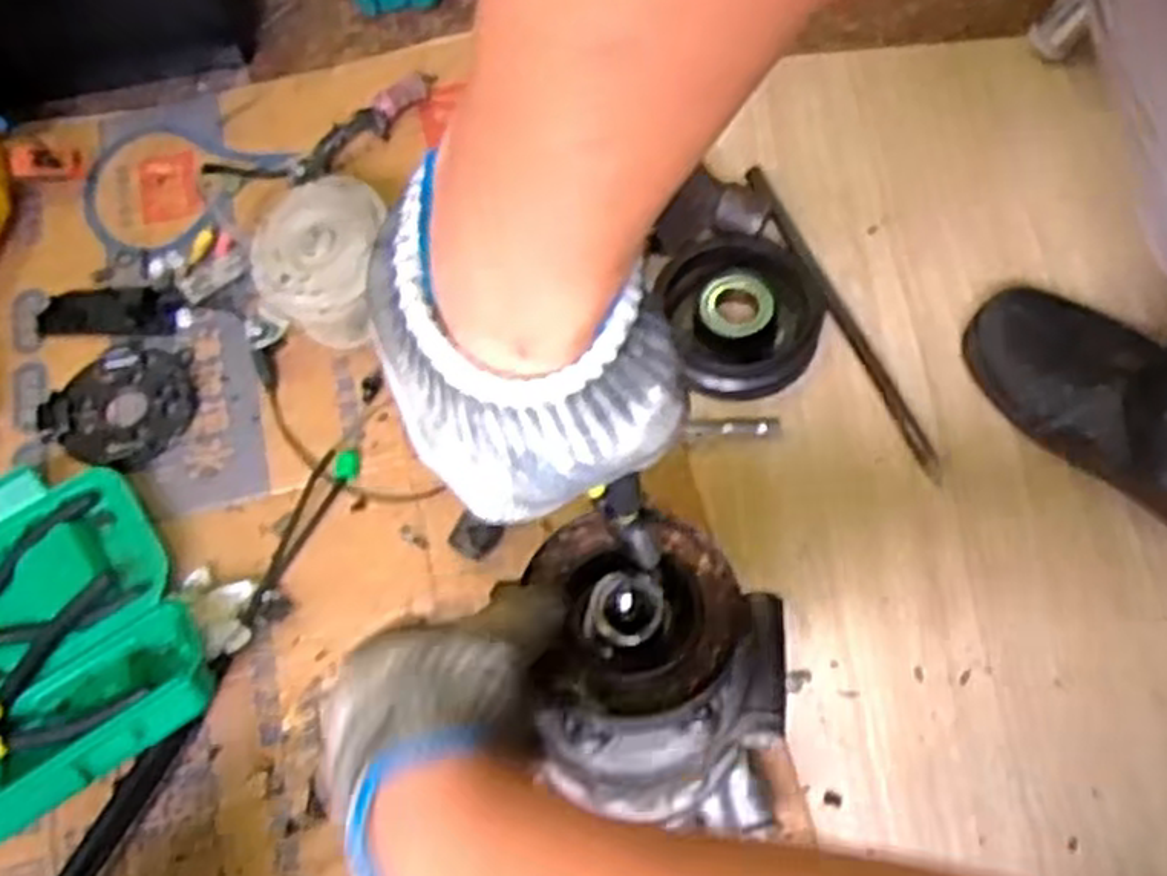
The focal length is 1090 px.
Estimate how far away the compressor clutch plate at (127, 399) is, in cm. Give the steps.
Edges: (38, 406), (199, 406)
Real size ≈ 10.8 cm
Apparent size = 199 - 38 = 161 px
Depth = focal length · real size / apparent size = 1090 · 10.8 / 161 = 73.1 cm
